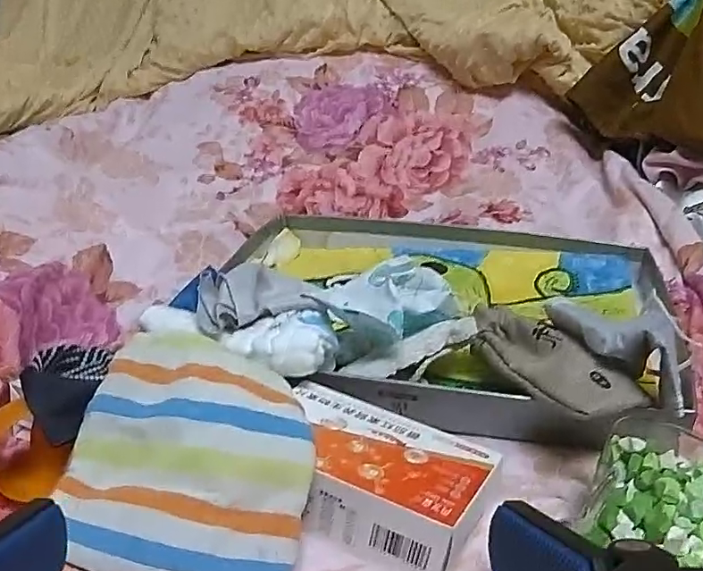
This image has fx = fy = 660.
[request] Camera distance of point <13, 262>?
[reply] Somewhere near 19.8 in.
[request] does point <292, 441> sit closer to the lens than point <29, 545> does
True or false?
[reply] false
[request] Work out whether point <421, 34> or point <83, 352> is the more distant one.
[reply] Looks like point <421, 34>.
